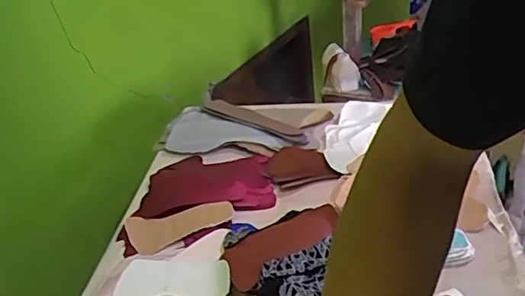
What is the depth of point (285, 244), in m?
0.76
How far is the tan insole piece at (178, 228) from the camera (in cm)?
86.1
